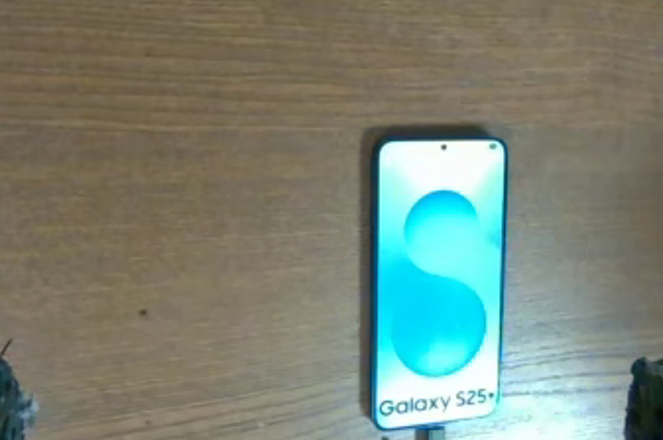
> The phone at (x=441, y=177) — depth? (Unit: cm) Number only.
33.7
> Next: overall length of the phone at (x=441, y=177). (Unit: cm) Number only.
15.6
